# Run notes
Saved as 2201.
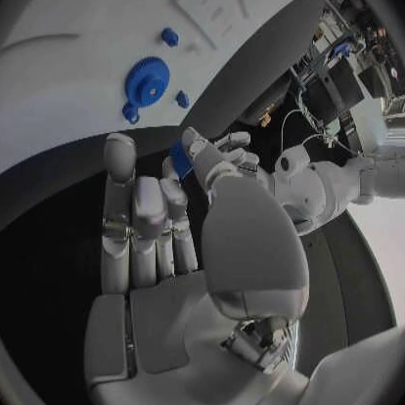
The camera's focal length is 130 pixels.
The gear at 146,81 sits 11.8 cm from the camera.
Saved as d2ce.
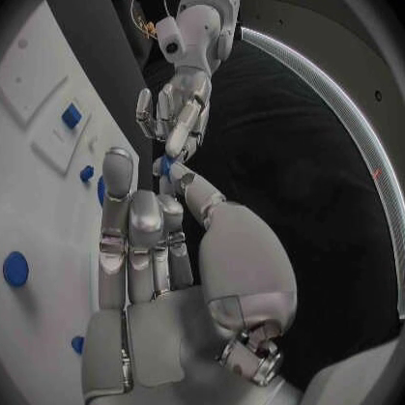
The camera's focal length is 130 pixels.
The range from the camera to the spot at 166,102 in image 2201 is 19.5 cm.
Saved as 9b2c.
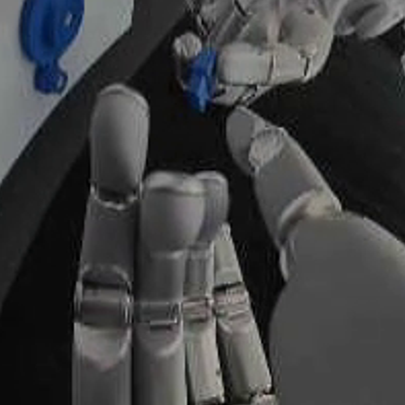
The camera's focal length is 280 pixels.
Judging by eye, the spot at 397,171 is 120.5 cm from the camera.
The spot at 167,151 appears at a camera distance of 86.3 cm.
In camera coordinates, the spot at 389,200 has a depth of 106.9 cm.
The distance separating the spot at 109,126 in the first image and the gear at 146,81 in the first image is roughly 7.7 cm.
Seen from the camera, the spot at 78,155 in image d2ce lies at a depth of 12.2 cm.
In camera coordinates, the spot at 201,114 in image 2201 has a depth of 33.1 cm.
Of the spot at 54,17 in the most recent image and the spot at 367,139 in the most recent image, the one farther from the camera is the spot at 367,139 in the most recent image.
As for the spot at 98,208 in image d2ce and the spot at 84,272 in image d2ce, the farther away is the spot at 98,208 in image d2ce.
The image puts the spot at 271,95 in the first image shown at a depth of 99.7 cm.
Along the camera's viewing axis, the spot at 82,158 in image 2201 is 15.2 cm out.
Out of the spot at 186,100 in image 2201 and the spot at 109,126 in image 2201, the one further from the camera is the spot at 186,100 in image 2201.
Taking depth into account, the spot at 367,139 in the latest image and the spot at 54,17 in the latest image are 141.0 cm apart.
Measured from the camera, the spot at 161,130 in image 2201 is 27.0 cm away.
